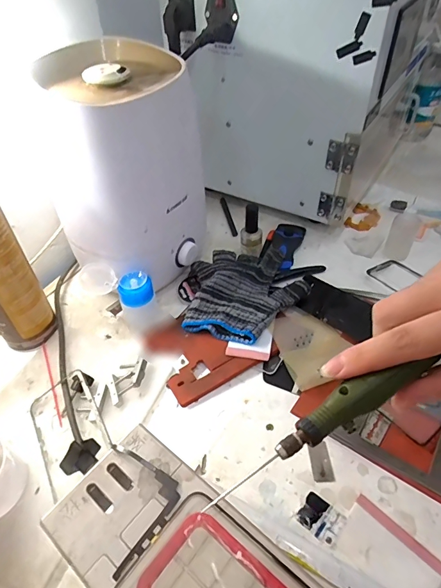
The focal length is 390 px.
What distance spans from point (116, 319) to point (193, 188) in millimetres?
196

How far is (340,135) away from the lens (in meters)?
0.499

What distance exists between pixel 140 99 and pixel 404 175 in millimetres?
518

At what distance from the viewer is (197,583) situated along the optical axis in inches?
7.60

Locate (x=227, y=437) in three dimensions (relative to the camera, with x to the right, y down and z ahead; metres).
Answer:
(0.008, 0.146, 0.399)

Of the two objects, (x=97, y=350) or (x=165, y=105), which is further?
(x=97, y=350)

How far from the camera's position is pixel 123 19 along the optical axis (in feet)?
2.636

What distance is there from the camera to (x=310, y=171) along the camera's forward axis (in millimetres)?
557

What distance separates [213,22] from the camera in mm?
497

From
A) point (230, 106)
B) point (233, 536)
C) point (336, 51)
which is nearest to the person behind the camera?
point (233, 536)

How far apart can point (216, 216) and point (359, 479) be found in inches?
17.96

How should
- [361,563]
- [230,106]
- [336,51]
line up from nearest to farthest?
[361,563], [336,51], [230,106]

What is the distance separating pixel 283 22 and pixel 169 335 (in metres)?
0.392

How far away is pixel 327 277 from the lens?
544 mm

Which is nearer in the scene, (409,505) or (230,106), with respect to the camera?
(409,505)

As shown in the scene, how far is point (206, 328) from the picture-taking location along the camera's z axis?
0.467m

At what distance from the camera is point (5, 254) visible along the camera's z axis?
0.402m

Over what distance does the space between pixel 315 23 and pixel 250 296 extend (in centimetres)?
32.2

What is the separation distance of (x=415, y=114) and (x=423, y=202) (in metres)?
0.273

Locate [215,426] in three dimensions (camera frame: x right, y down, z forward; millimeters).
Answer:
(-5, 138, 407)

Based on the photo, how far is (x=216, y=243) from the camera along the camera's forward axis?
2.090 ft

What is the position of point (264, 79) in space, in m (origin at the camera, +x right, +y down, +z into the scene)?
(0.057, -0.279, 0.509)

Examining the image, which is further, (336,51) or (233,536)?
(336,51)
